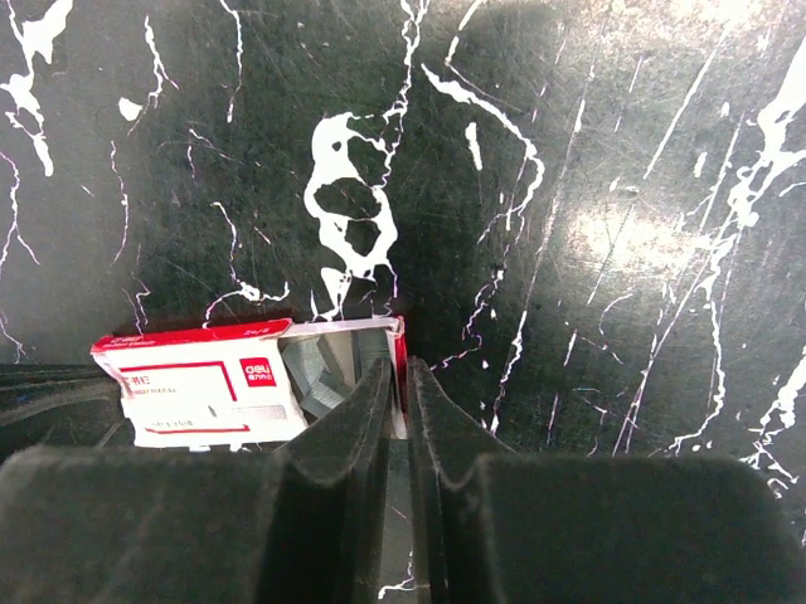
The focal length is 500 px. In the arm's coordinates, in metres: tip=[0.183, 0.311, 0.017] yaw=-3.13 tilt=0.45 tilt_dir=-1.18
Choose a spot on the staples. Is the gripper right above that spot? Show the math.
Staples: pixel (321, 370)
Where the gripper would land: (398, 372)
Gap right in the picture ≈ -0.023 m
Gap up in the picture ≈ 0.000 m
Picture right, in the arm's axes = (cos(yaw), sin(yaw)) = (cos(-3.13), sin(-3.13)) = (-1.000, -0.012)
Picture up, in the arm's axes = (-sin(yaw), cos(yaw)) = (0.012, -1.000)
Move = gap right · picture right + gap up · picture up = -0.023 · (-1.000, -0.012) + 0.000 · (0.012, -1.000) = (0.023, 0.000) m
New position = tip + move = (0.183, 0.311) + (0.023, 0.000) = (0.206, 0.311) m
Distance to move = √(0.023² + 0.000²) = 0.023 m
Lined up (within 0.02 m)? 0.023 ≥ 0.02, so no
